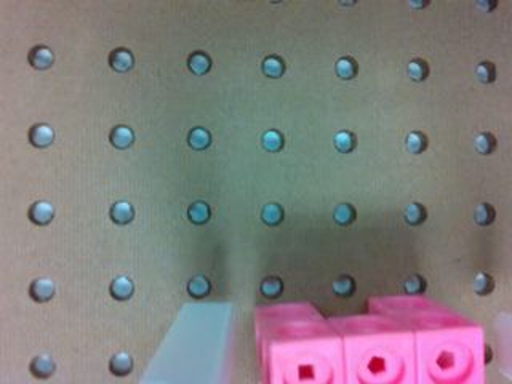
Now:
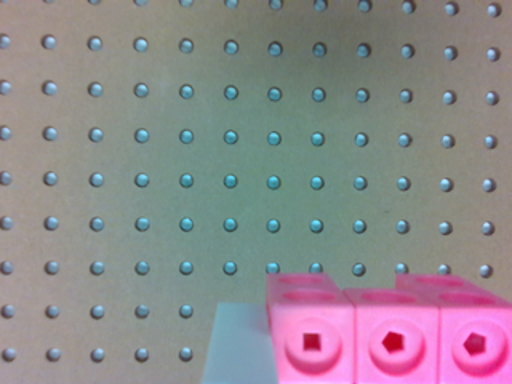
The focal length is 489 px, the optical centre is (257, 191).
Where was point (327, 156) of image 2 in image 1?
[360, 169]
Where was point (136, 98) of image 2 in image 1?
[34, 70]
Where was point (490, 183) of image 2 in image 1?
out of view
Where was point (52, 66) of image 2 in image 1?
out of view
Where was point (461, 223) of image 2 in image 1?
out of view
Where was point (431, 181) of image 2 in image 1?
out of view
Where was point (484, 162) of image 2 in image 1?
out of view
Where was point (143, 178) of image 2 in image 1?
[44, 209]
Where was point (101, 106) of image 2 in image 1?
out of view
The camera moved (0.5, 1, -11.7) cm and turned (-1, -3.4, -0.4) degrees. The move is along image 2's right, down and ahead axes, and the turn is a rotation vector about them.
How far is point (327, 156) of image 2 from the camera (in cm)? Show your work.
Same point in image 1: (360, 169)
Lens distortion: small
With the camera's turn undone = (360, 169) rotated by (1, 3.4, 0.4) degrees = (391, 161)
Disparity in x = 391 - 327 = 64 px
Pixels from centre = 391 - 257 = 134 px
Depth = (focal length * move right - pixels from centre * move ahead) / disparity = (489 * 0.5 - 134 * (-11.7)) / 64 = (244.5 - (-1567.8)) / 64 = 1812.3 / 64 = 28.3 cm
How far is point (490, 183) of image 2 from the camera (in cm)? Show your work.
Same point in image 1: out of view, so can't triangulate
Depth ~ 29.0 cm
